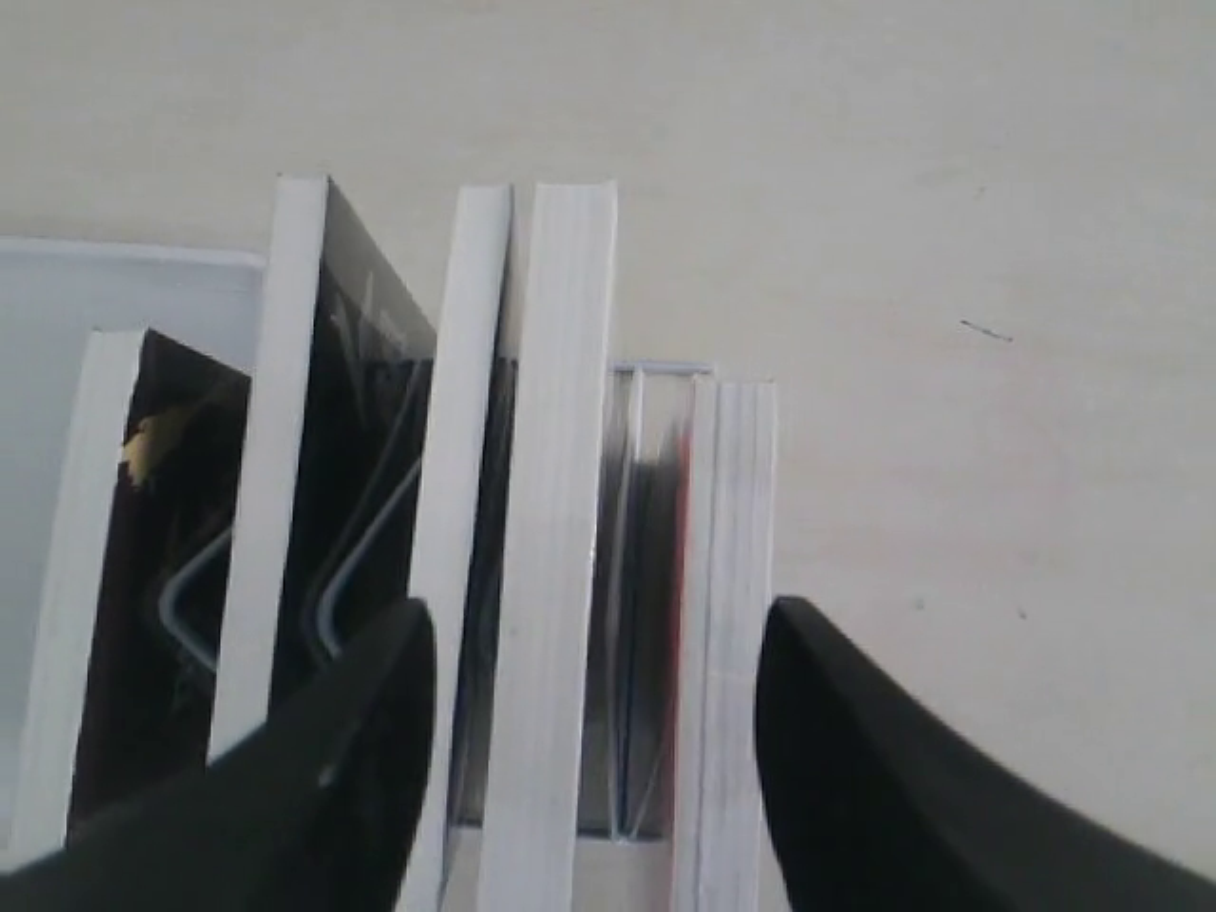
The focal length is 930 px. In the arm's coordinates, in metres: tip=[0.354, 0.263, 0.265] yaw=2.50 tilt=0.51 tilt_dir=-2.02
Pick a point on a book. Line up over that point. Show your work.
Book: at (120, 692)
Spot straight below the gripper: (642, 608)
Error right in the image ≈ -0.106 m
Error up in the image ≈ -0.017 m
Image right, in the arm's axes = (cos(yaw), sin(yaw)) = (cos(2.50), sin(2.50)) = (-0.801, 0.598)
Image up, in the arm's axes = (-sin(yaw), cos(yaw)) = (-0.598, -0.801)
Move = error right × image right + error up × image up = -0.106 × (-0.801, 0.598) + (-0.017) × (-0.598, -0.801) = (0.095, -0.050) m
New position = tip + move = (0.354, 0.263) + (0.095, -0.050) = (0.449, 0.213) m
Length of the move = √(0.095² + (-0.050)²) = 0.107 m
Lined up to begin with (within 0.02 m)? 0.107 ≥ 0.02, so no
